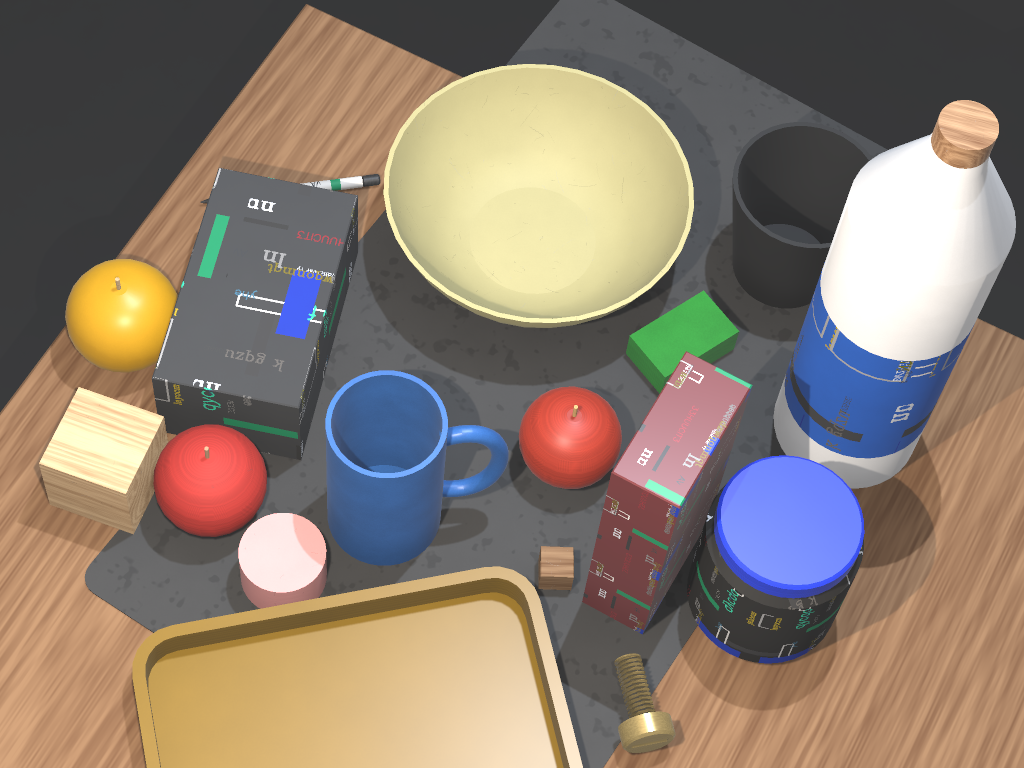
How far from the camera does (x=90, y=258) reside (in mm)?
2099

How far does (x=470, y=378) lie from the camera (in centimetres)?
135.4

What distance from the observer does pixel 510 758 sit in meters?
1.235

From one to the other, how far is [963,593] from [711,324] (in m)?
0.221

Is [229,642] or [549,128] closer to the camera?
[229,642]

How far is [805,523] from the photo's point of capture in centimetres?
120.5

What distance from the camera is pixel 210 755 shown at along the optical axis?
4.018 feet

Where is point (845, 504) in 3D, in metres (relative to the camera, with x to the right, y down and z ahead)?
(0.182, 0.066, 1.212)

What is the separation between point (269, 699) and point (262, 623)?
0.139 ft

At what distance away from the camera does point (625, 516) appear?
1172 mm

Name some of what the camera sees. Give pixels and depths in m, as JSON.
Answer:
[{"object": "cup", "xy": [791, 204], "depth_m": 1.404}, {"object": "block", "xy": [104, 460], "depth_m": 1.253}]

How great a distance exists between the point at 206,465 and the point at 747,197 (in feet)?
1.246

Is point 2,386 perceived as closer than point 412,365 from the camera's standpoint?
No

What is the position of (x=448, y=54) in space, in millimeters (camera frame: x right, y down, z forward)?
(-64, -333, 2243)

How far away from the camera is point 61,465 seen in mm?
1250

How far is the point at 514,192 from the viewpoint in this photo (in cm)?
141.8

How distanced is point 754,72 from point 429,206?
939mm

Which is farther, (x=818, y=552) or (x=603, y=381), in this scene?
(x=603, y=381)
